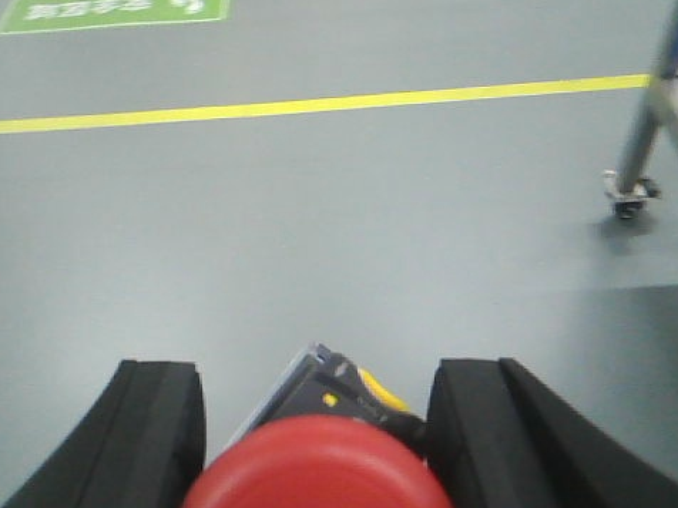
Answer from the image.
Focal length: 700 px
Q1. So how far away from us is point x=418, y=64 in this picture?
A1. approx. 199.4 cm

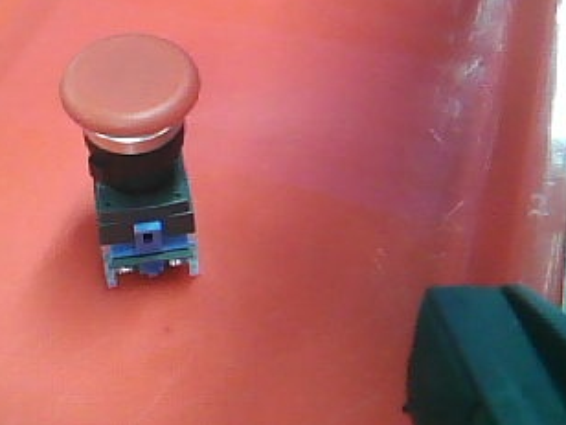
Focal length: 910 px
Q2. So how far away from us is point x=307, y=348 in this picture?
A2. approx. 27.8 cm

